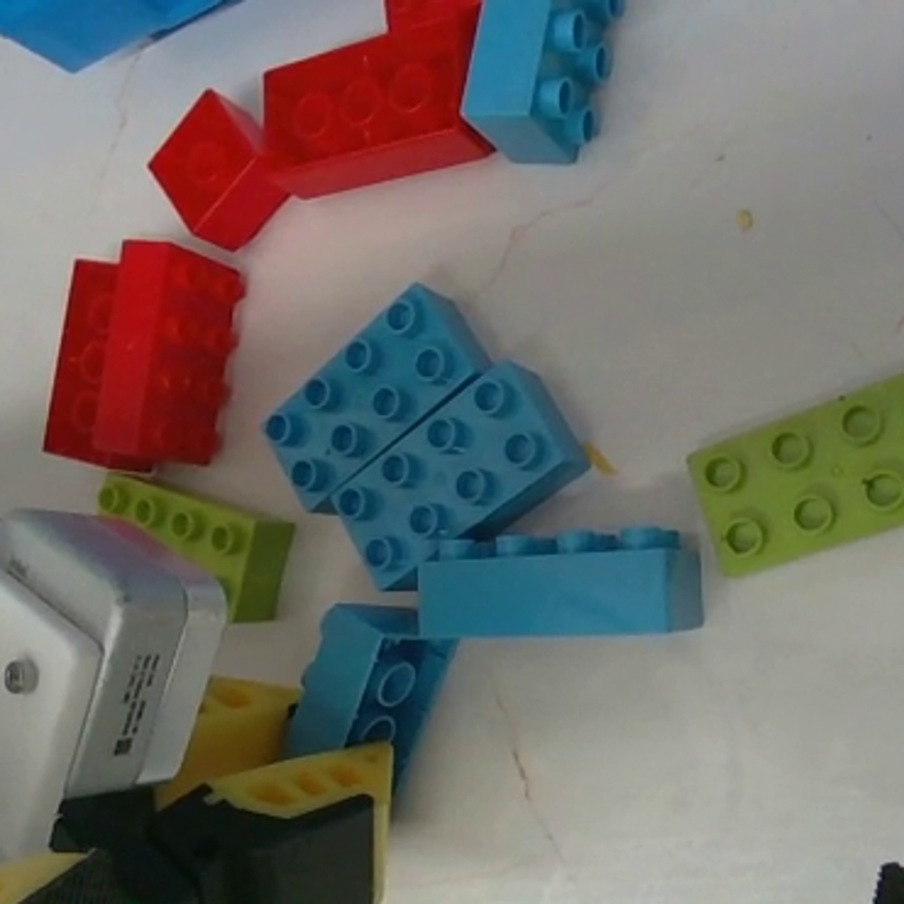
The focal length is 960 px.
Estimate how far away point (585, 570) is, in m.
0.219
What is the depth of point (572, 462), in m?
0.242
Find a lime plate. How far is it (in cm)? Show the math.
Location: (853, 465)
Opposite edges: (824, 404), (870, 535)
Size in pixels = sqrt((870 - 824)^2 + (535 - 404)^2) = 139 px
True size ≈ 3.1 cm
Depth = focal length * true size / size in pixels = 960 * 3.1 / 139 = 21.4 cm
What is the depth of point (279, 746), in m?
0.258
